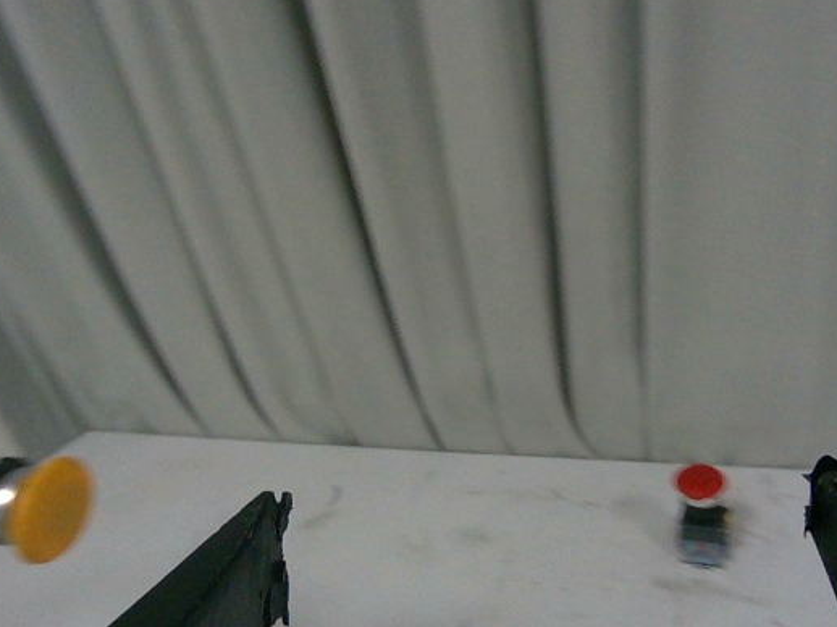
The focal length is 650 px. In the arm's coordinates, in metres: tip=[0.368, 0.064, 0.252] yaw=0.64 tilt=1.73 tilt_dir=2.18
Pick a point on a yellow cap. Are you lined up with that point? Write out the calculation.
Yellow cap: pixel (49, 513)
Where the gripper would land if lowered straight down: below the image
Gap right in the image ≈ -0.156 m
Gap up in the image ≈ 0.091 m
Image right, in the arm's axes = (cos(yaw), sin(yaw)) = (cos(0.64), sin(0.64)) = (0.802, 0.597)
Image up, in the arm's axes = (-sin(yaw), cos(yaw)) = (-0.597, 0.802)
Move = gap right × image right + gap up × image up = -0.156 × (0.802, 0.597) + 0.091 × (-0.597, 0.802) = (-0.179, -0.020) m
New position = tip + move = (0.368, 0.064) + (-0.179, -0.020) = (0.189, 0.044) m
Length of the move = √((-0.179)² + (-0.020)²) = 0.180 m
Lined up (within 0.02 m)? 0.180 ≥ 0.02, so no
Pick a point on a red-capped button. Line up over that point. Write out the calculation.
Red-capped button: pixel (698, 480)
Where the gripper would land if lowered straight down: below the image
Gap right in the image ≈ 0.126 m
Gap up in the image ≈ 0.332 m
Image right, in the arm's axes = (cos(yaw), sin(yaw)) = (cos(0.64), sin(0.64)) = (0.802, 0.597)
Image up, in the arm's axes = (-sin(yaw), cos(yaw)) = (-0.597, 0.802)
Move = gap right × image right + gap up × image up = 0.126 × (0.802, 0.597) + 0.332 × (-0.597, 0.802) = (-0.097, 0.341) m
New position = tip + move = (0.368, 0.064) + (-0.097, 0.341) = (0.271, 0.405) m
Length of the move = √((-0.097)² + 0.341²) = 0.355 m
Lined up to begin with (within 0.02 m)? 0.355 ≥ 0.02, so no
